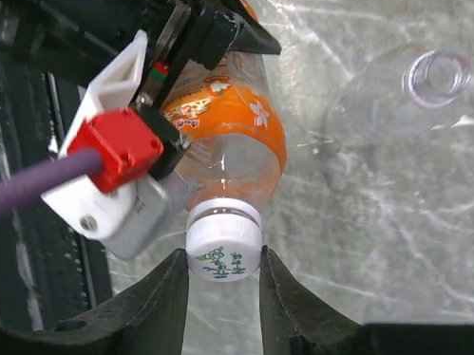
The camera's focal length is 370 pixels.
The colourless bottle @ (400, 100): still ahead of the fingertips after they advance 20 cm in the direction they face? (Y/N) N.
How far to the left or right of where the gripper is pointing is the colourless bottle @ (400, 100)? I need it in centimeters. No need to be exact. Estimate: 11 cm to the right.
